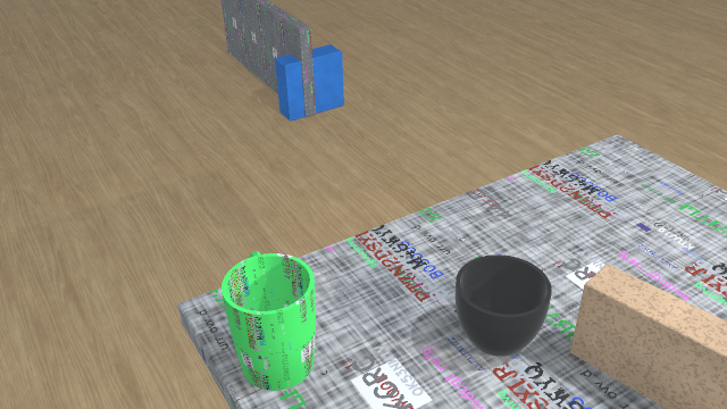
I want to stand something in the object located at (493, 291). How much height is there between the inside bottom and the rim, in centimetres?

6

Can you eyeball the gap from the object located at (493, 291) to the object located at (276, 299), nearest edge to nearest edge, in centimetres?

12

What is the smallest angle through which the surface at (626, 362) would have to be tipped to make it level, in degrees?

90

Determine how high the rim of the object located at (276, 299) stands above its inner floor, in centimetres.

9

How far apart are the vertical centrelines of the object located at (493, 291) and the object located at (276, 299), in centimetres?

20

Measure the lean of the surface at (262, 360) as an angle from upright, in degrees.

4

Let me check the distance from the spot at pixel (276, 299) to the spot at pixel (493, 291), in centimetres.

20

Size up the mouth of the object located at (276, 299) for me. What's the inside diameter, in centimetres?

7

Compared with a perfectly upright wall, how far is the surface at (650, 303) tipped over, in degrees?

90

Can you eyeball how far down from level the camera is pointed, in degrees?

35

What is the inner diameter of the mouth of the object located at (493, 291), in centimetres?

7

